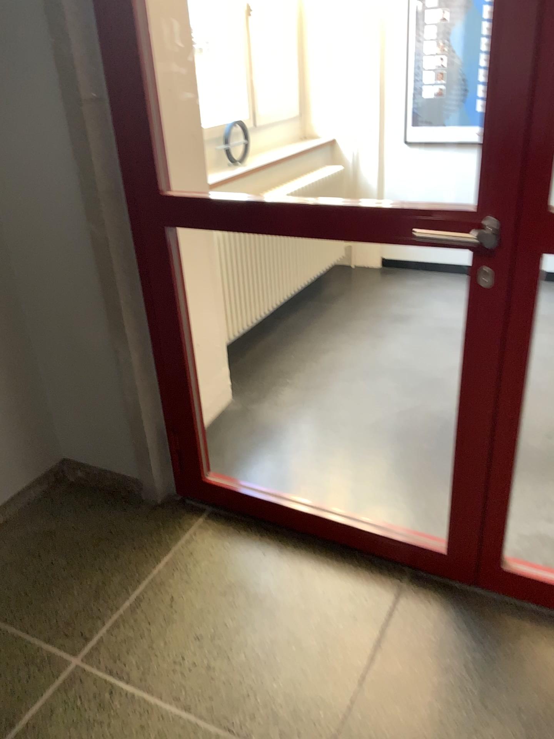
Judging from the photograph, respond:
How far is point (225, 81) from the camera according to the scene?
3.29 m

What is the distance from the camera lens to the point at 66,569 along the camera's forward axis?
6.54 ft

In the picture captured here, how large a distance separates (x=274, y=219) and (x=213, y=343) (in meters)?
1.14

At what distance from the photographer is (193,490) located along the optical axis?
2.21 m

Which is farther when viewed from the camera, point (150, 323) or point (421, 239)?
point (150, 323)

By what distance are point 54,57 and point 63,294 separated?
0.72m

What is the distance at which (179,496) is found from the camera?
2246 millimetres

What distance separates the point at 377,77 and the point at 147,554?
325 cm

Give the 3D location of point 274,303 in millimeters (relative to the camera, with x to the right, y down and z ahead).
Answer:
(-22, -360, 3457)

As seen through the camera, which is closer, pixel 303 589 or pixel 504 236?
pixel 504 236

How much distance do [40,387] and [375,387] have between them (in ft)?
4.88

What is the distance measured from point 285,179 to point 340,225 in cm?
235

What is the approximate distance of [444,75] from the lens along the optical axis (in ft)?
12.1

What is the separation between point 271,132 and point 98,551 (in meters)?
2.86

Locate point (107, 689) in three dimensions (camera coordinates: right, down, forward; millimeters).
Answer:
(-444, 836, 1599)

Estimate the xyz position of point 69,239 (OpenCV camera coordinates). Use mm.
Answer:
(-650, -397, 1920)

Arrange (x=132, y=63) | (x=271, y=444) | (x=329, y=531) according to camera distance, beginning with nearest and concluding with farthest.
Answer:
(x=132, y=63)
(x=329, y=531)
(x=271, y=444)

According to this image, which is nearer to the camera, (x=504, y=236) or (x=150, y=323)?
(x=504, y=236)

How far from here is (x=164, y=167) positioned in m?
1.75

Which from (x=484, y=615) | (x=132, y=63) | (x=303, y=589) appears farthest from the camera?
(x=303, y=589)

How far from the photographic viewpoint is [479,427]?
1.57m

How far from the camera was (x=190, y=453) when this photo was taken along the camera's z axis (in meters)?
2.15

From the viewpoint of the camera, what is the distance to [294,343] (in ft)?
11.2
